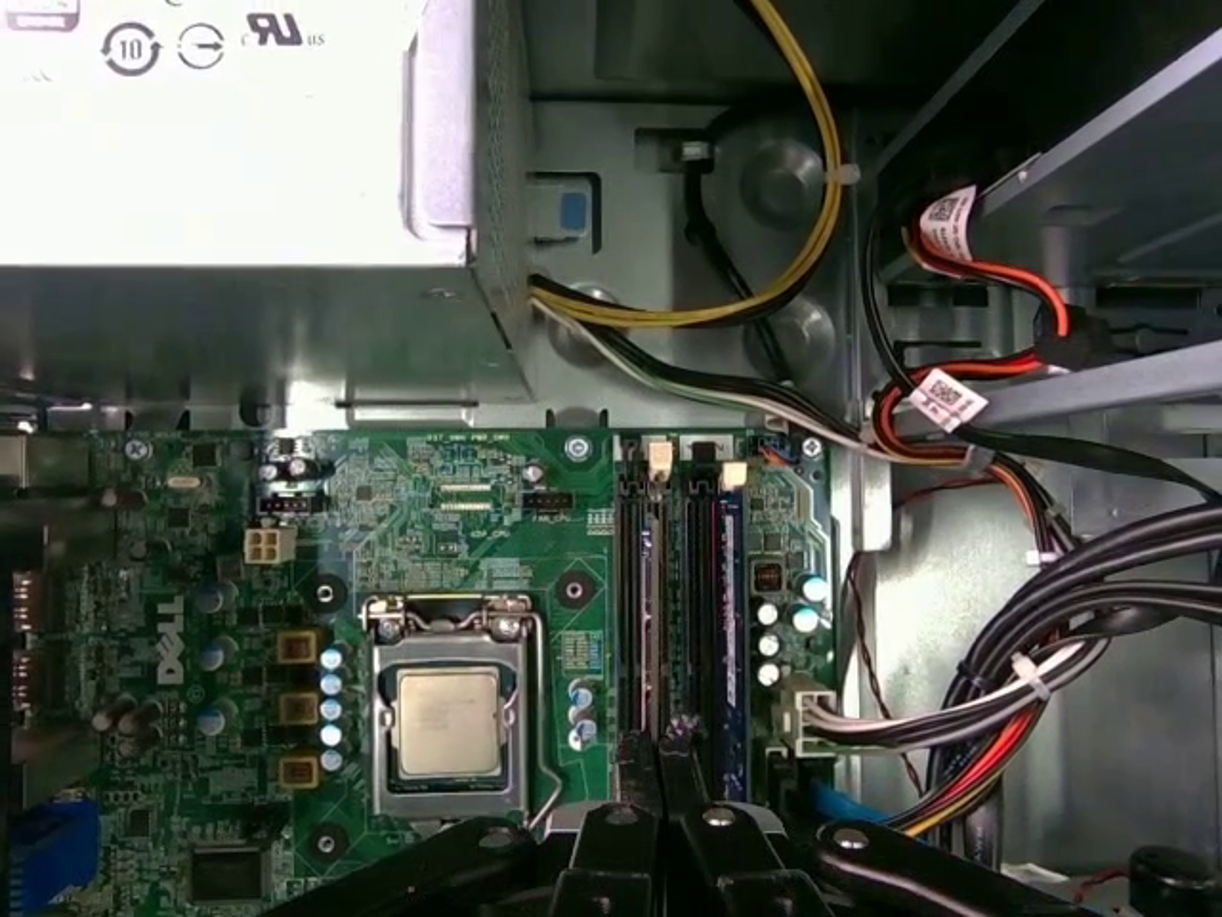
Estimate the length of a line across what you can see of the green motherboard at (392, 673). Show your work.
Physical size ≈ 23.4 cm
Endpoints: (64, 675), (835, 671)
Size in the image = √((835 − 64)² + (675 − 671)²) = 771 px
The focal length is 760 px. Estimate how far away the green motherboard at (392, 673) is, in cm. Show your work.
Distance from the camera = focal length × physical size / size in the image = 760 × 23.4 / 771 = 23.1 cm
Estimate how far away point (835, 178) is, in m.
0.190
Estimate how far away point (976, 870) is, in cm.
9.6
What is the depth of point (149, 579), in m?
0.226
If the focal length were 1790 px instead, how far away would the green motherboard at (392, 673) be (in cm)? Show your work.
Distance from the camera = focal length × physical size / size in the image = 1790 × 23.4 / 771 = 54.3 cm
